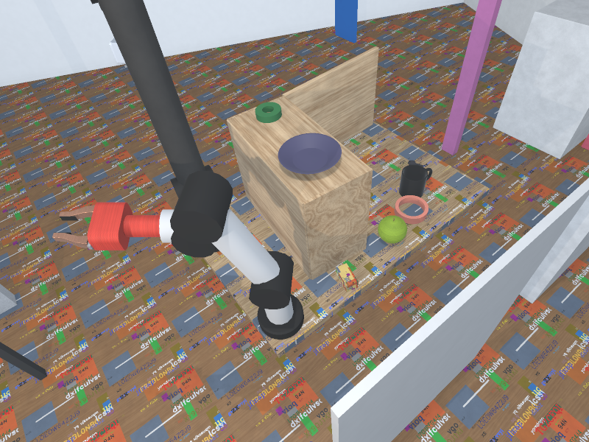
The Euclidean distance from the plate at x=309, y=153 to the box at x=347, y=277 measures 33cm.
The camera sees the plate at x=309, y=153 at a depth of 90cm.
In this image, the depth of the box at x=347, y=277 is roughly 98cm.
From where the picture was taken, the surface at x=523, y=320 is about 187cm away.
Along the camera's viewing axis, the surface at x=272, y=207 is 103cm out.
Of the surface at x=191, y=298 and the mug at x=414, y=174, the one sitting further away is the surface at x=191, y=298.
